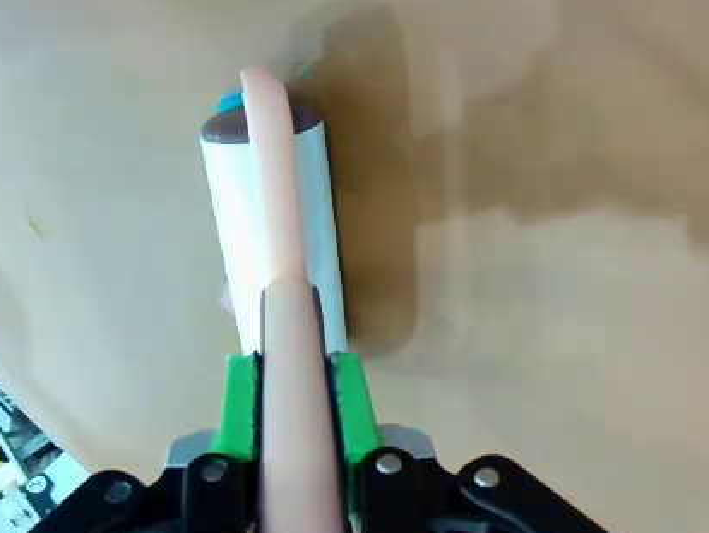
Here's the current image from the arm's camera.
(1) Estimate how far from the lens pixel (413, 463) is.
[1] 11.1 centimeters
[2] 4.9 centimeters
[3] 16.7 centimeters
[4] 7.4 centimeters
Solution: [1] 11.1 centimeters
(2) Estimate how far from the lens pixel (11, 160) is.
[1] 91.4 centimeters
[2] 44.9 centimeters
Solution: [2] 44.9 centimeters
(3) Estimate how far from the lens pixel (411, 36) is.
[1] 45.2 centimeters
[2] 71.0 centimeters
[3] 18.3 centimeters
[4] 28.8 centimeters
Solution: [3] 18.3 centimeters
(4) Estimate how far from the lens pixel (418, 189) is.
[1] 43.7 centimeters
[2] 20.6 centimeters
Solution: [2] 20.6 centimeters
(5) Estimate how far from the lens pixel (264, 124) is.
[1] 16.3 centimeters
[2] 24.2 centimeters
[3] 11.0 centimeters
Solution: [1] 16.3 centimeters
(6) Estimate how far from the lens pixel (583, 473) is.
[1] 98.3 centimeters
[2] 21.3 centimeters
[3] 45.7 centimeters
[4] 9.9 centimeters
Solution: [2] 21.3 centimeters
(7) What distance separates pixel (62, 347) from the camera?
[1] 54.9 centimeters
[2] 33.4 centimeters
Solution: [1] 54.9 centimeters
